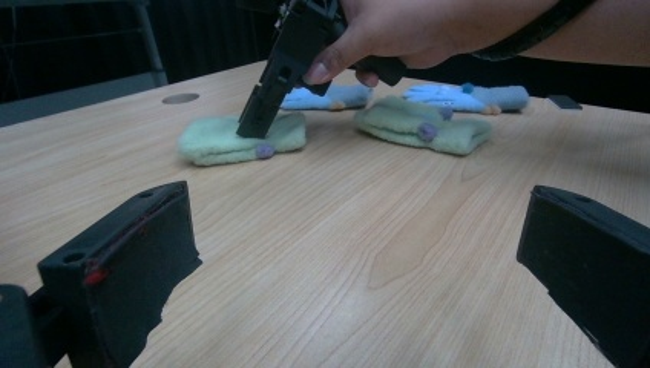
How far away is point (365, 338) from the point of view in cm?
14.4

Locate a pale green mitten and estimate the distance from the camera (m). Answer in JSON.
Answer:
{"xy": [223, 141], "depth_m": 0.282}

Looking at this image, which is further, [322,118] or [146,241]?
[322,118]

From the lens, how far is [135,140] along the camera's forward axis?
1.125 feet

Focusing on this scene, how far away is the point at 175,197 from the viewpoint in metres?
0.09

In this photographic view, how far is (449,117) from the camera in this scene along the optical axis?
0.33 meters

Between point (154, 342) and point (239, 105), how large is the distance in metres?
0.33

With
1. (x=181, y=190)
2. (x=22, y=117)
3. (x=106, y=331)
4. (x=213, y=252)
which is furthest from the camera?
(x=22, y=117)

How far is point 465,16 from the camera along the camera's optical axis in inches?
8.95

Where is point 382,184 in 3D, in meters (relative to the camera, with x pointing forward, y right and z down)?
(0.250, 0.043, 0.000)

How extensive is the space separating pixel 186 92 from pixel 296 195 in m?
0.33

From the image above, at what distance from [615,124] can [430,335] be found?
33.0 cm

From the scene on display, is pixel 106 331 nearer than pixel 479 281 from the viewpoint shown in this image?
Yes

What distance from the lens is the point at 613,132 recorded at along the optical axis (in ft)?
1.03

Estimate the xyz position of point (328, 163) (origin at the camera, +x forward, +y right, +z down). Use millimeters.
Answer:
(283, 3, -18)

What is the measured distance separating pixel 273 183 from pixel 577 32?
0.24 metres

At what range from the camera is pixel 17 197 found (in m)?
0.26

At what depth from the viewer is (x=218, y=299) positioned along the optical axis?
164 mm
